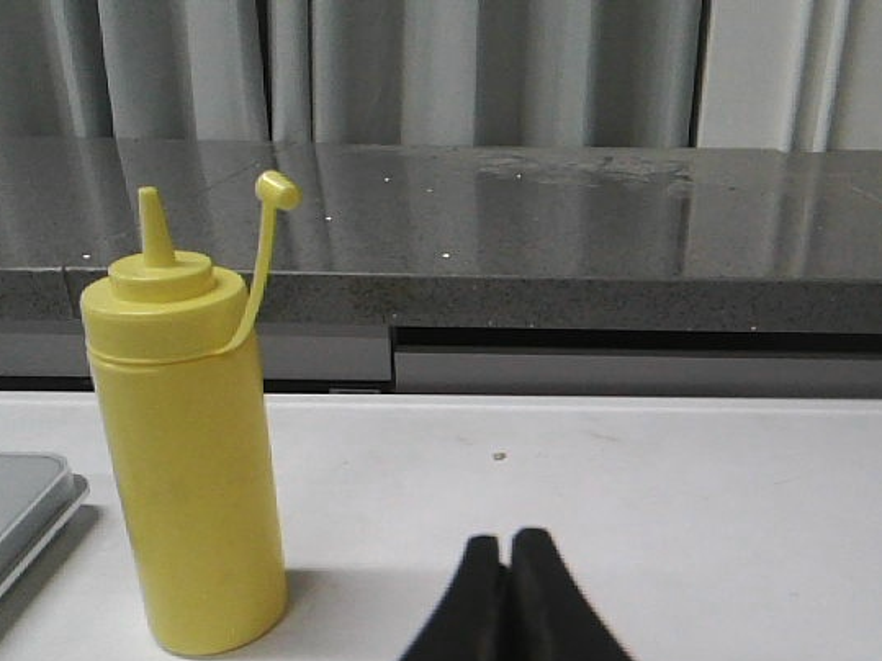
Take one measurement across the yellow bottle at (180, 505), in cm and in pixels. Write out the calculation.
Physical span ~ 17.6 cm
Opposite edges: (176, 651), (189, 252)
Span in pixels = sqrt((189 - 176)**2 + (651 - 252)**2) = 399 px
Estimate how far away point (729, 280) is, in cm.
57.3
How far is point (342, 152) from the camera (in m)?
1.065
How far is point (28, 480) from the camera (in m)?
0.428
